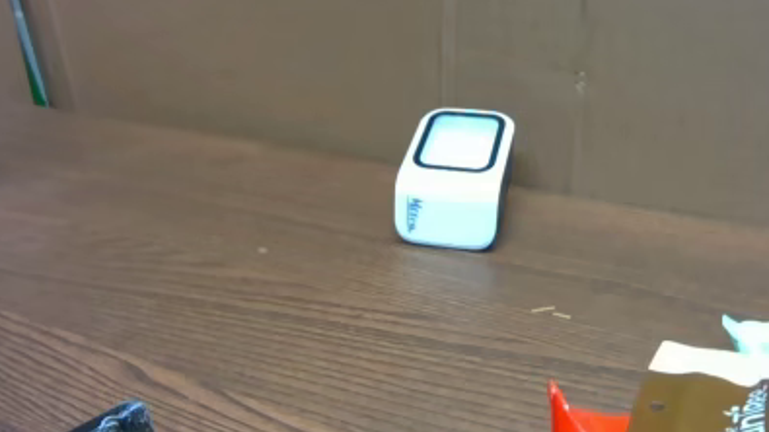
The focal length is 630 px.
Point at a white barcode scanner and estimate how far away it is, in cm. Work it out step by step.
Location: (454, 170)
Opposite edges: (399, 170), (508, 184)
Apparent span = √((508 − 399)² + (184 − 170)²) = 110 px
Actual span ≈ 9.3 cm
Depth = focal length × actual span ÷ apparent span = 630 × 9.3 ÷ 110 = 53.3 cm
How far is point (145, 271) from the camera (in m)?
0.507
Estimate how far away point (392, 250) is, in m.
0.543
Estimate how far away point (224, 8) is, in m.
0.761
